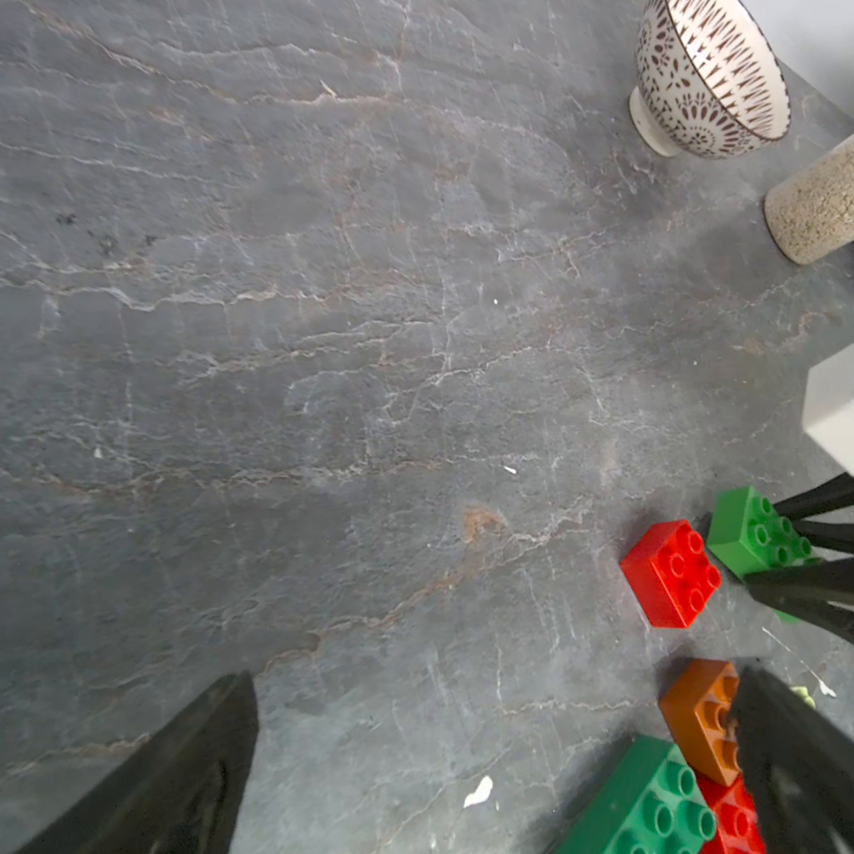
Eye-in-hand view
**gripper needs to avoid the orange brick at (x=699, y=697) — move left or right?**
Left

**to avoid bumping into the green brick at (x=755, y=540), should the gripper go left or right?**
Left

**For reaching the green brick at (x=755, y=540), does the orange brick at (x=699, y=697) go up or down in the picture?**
Up

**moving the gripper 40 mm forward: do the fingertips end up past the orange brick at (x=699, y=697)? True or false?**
False

